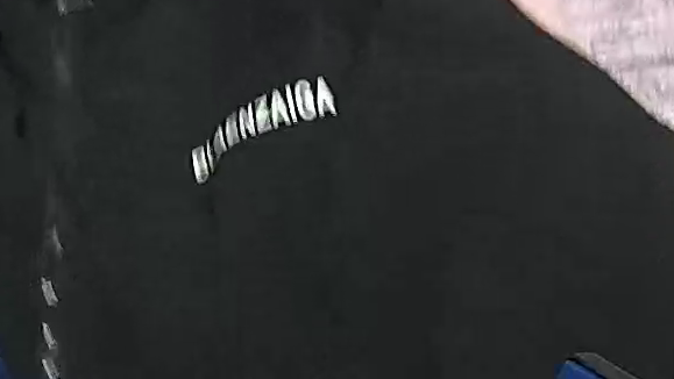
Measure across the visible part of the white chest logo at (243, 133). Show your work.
Actual size ≈ 7.8 cm
Endpoints: (192, 160), (329, 89)
Size in pixels = √((329 - 192)² + (160 - 89)²) = 154 px
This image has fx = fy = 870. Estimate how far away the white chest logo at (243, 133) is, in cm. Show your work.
Depth = focal length × actual size / size in pixels = 870 × 7.8 / 154 = 44.1 cm
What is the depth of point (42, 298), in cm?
40.3
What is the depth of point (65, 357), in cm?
38.0
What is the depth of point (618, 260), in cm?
33.9
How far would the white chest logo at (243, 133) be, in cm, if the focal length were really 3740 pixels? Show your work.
Depth = focal length × actual size / size in pixels = 3740 × 7.8 / 154 = 189.4 cm
